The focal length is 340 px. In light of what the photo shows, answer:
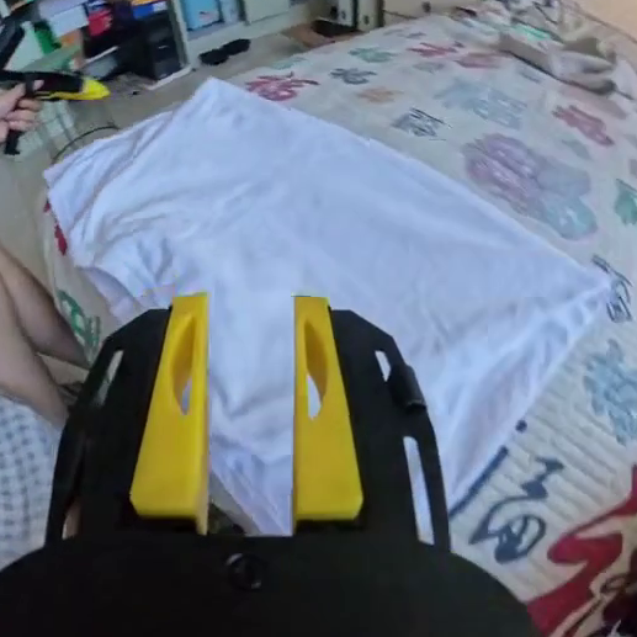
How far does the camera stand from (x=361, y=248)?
1.083 ft

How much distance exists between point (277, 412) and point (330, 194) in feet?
0.801

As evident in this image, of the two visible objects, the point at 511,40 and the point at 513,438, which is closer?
the point at 513,438

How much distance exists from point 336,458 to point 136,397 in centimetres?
4.9

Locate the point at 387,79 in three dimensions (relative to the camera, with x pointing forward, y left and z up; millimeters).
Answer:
(535, -140, 421)

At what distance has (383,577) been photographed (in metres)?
0.047

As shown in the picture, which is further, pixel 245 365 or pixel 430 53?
pixel 430 53

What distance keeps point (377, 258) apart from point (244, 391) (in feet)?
0.566

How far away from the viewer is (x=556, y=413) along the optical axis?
0.836 ft

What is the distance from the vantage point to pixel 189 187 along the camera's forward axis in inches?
14.15

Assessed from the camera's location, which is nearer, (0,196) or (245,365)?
(245,365)

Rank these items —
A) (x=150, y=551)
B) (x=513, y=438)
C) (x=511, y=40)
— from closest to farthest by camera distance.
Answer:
(x=150, y=551), (x=513, y=438), (x=511, y=40)

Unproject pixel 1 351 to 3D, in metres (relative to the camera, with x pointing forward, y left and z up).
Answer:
(0.382, 0.476, -0.056)

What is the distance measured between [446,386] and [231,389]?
6.61 inches

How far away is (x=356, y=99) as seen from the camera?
0.496 metres

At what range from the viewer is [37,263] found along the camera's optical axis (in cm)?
91.4

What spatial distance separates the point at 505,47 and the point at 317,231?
788mm

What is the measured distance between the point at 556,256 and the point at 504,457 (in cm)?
22.1

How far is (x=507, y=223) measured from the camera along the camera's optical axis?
35.2cm

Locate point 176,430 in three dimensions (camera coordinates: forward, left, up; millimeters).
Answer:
(69, 30, -25)

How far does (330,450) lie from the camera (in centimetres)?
7.1

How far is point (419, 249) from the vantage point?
1.093 feet

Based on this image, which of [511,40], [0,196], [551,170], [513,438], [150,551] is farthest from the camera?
[0,196]
